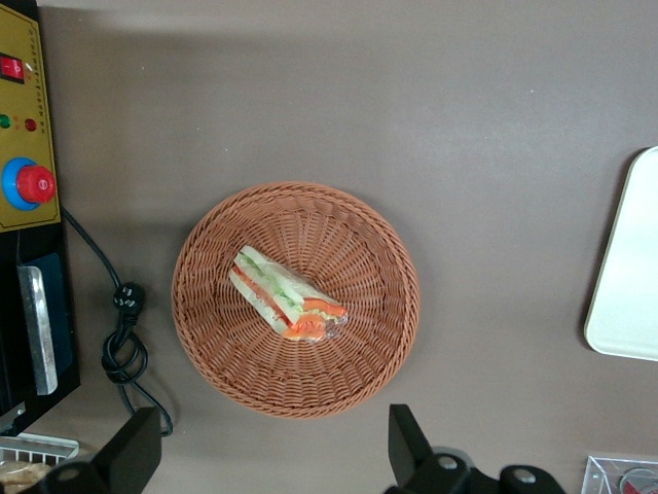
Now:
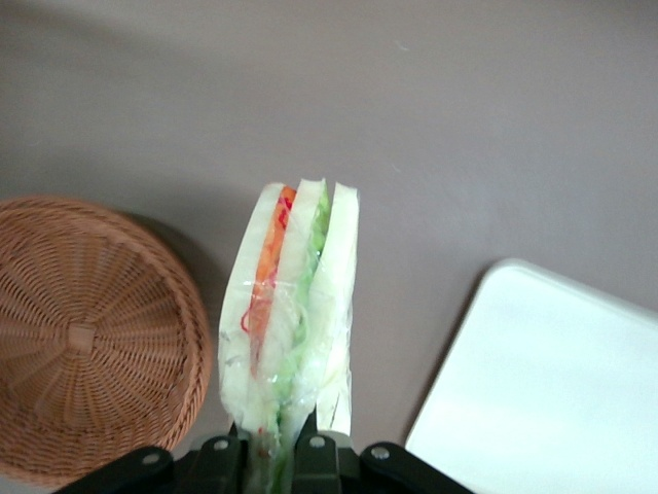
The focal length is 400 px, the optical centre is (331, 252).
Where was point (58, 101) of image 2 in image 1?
[238, 110]
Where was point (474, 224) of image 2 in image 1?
[611, 119]
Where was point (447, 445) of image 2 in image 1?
[623, 319]
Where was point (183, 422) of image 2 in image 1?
[406, 343]
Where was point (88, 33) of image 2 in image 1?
[251, 47]
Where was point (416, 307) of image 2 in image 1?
[571, 205]
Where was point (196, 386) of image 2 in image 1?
[411, 311]
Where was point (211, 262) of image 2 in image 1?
[388, 211]
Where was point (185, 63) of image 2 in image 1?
[333, 48]
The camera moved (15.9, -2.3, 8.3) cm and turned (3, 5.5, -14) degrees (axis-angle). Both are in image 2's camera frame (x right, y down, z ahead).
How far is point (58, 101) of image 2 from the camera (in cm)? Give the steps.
Match in image 1: (238, 110)
Lens distortion: small
With the camera's turn undone = (238, 110) rotated by (-3, -5.5, 14) degrees = (234, 107)
Disparity in x = 234 − 58 = 176 px
Pixels from centre = 234 − 331 = -97 px
Depth = (focal length × move right − pixels from centre × move ahead) / disparity = (400 × 15.9 − (-97) × 8.3) / 176 = (6360 − (-805.1)) / 176 = 7165.1 / 176 = 40.7 cm
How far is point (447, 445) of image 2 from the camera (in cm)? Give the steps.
Match in image 1: (623, 319)
Lens distortion: small
With the camera's turn undone = (623, 319) rotated by (-3, -5.5, 14) degrees = (546, 397)
Disparity in x = 546 − 447 = 99 px
Pixels from centre = 546 − 331 = 215 px
Depth = (focal length × move right − pixels from centre × move ahead) / disparity = (400 × 15.9 − 215 × 8.3) / 99 = (6360 − 1784.5) / 99 = 4575.5 / 99 = 46.2 cm
